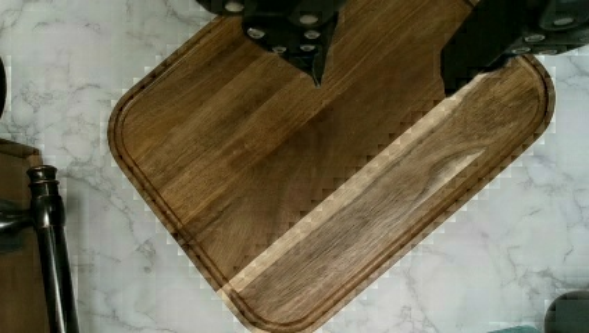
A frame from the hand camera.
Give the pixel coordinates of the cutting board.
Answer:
327,172
